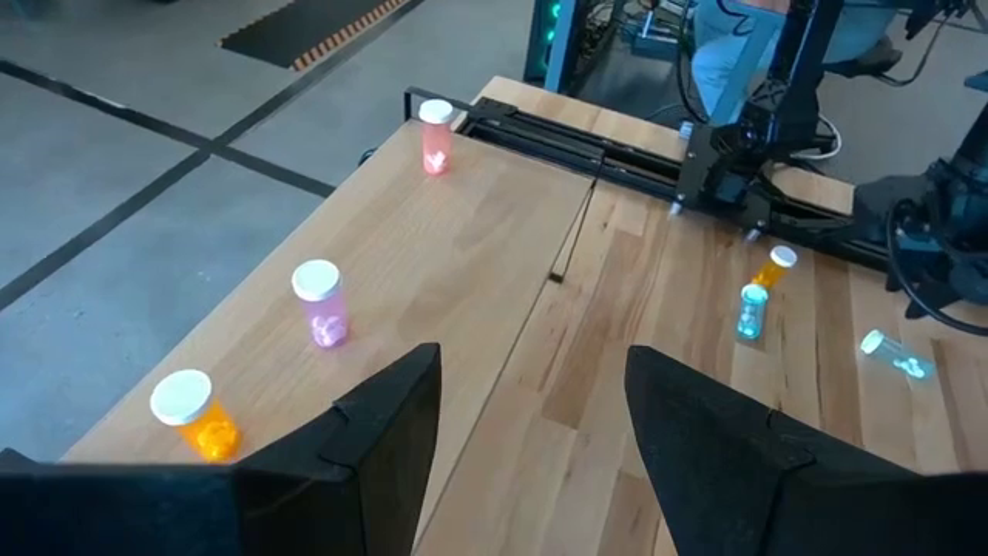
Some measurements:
Swinging the camera right or left would put the round white cap seen at <182, 391> farther from the centre of view. Which is it?
1. left
2. right
Answer: 2.
Would a rule saying the gripper must be to the left of the round white cap seen at <182, 391>, in the camera's view, be satisfied?
1. no
2. yes
Answer: 1.
If this photo were mirrored side-to-side, on which side of centre would the small pink translucent bottle seen at <317, 272> be: left or right?
1. right
2. left
Answer: 1.
